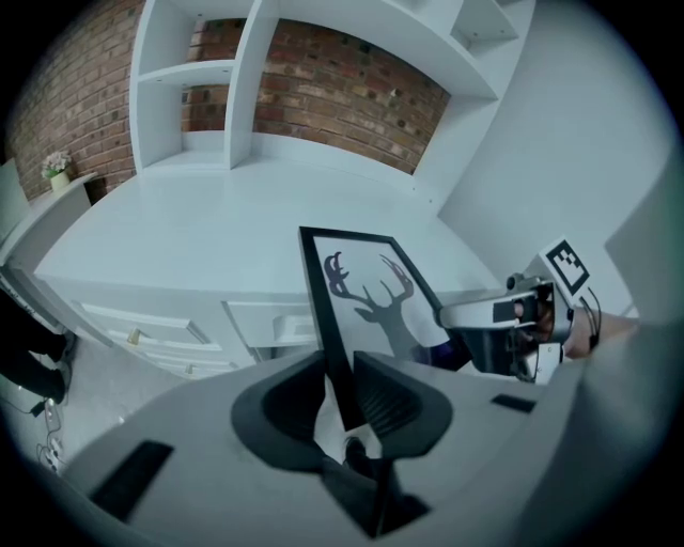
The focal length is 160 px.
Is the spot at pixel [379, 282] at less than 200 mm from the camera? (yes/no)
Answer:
Yes
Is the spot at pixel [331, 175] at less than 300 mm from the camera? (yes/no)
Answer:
No
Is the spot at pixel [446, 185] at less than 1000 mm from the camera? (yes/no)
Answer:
Yes
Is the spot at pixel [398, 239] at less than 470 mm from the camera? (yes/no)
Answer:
Yes
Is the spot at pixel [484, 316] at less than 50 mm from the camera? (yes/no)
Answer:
No
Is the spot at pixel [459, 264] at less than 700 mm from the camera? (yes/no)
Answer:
Yes
